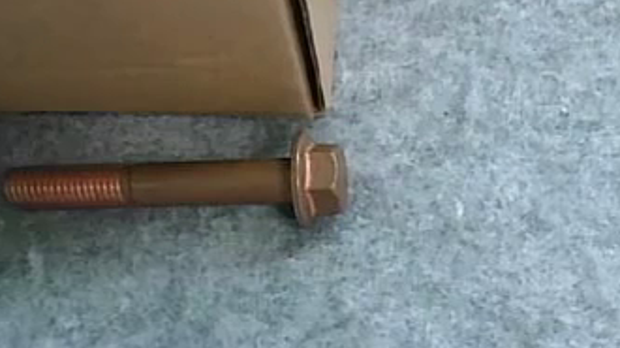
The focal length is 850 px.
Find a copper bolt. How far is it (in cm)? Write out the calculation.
Location: (309, 179)
Endpoints: (70, 208), (346, 174)
Size in pixels = √((346 - 70)² + (208 - 174)²) = 278 px
True size ≈ 6.2 cm
Distance from the camera = focal length × true size / size in pixels = 850 × 6.2 / 278 = 19.0 cm
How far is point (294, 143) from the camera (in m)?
0.180
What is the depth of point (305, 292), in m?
0.187
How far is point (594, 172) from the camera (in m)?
0.192
